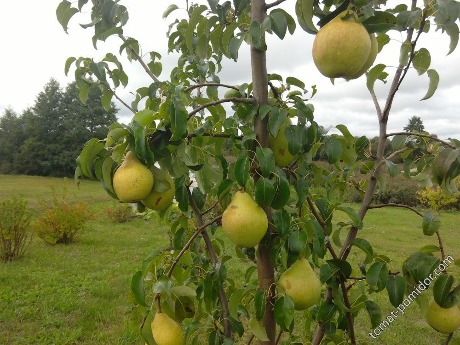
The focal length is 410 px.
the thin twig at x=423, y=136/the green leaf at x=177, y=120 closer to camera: the green leaf
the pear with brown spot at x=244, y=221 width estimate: 7.6 centimetres
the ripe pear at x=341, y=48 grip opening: 8.4 centimetres
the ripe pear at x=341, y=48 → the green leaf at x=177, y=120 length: 27.0 centimetres
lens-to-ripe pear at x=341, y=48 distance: 60.0 centimetres
